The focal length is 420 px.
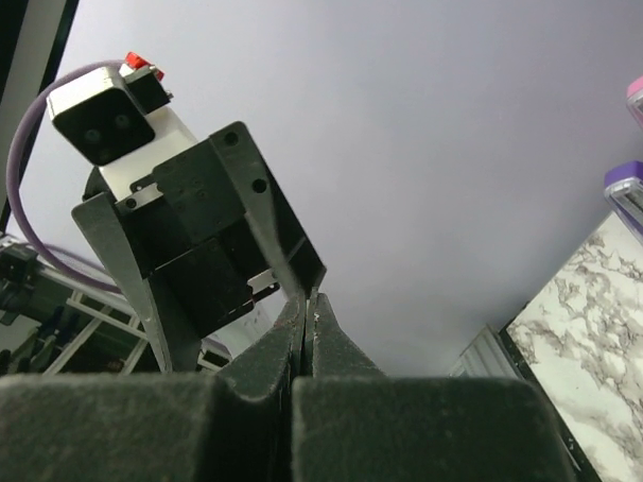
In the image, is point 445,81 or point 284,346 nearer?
point 284,346

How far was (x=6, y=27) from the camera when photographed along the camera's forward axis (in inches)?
85.80

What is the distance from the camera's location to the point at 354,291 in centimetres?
83.3

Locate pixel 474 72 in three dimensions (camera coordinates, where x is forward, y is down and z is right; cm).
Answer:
(66.4, -27.0, 24.6)

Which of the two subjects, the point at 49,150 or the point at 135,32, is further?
the point at 49,150

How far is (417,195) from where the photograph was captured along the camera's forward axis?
750mm

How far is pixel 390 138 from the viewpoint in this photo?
70.8cm

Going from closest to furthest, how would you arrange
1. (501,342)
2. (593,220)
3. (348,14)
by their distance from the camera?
(348,14)
(593,220)
(501,342)

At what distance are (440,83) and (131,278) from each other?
24.25 inches

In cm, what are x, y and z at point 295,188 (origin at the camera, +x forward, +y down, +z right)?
(74.7, -9.4, -4.6)

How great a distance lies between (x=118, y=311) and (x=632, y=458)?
2657mm

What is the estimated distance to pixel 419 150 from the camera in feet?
2.35

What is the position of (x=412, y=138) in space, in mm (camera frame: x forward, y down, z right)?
(708, -174, 154)

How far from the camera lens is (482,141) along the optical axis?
709 millimetres

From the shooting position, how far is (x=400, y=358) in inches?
35.47

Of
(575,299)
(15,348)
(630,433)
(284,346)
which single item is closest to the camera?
(284,346)

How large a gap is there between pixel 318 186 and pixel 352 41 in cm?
23.9

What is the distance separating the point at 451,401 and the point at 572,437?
70.2cm

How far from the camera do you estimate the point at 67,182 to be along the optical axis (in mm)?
734

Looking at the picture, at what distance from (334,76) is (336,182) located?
0.17 metres

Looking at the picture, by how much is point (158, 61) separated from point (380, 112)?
14.31 inches

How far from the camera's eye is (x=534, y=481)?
0.094 feet

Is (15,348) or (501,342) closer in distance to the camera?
(501,342)
